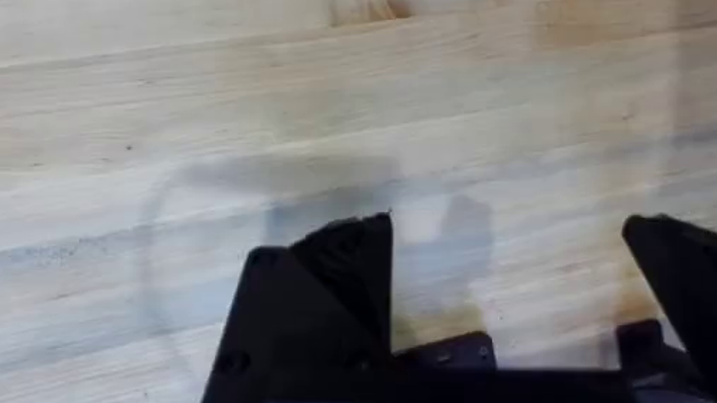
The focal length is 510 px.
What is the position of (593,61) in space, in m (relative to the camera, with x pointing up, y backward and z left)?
(0.133, -0.473, -0.223)

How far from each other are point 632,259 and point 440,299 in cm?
19.5

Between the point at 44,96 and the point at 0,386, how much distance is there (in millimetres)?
225

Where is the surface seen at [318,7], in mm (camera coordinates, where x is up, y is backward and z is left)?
(164, -436, 33)

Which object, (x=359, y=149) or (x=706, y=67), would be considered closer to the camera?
(x=359, y=149)

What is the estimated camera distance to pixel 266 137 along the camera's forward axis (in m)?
0.437

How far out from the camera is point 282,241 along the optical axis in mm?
442

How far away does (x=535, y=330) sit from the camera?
0.475m

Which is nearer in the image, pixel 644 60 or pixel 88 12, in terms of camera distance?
pixel 88 12

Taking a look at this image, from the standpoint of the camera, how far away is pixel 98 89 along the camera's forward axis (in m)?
0.418

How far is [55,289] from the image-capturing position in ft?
1.377

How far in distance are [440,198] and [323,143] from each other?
0.377 ft

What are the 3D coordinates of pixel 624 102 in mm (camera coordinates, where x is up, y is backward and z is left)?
(95, -479, -256)

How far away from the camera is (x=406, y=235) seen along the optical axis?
455 millimetres

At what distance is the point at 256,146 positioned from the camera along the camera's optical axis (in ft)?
1.430

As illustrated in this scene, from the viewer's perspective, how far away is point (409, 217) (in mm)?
455

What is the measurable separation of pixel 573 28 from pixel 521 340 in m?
0.296

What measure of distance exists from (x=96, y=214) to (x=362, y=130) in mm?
223

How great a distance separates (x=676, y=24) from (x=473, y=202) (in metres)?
0.273

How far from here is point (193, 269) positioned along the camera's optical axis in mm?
433
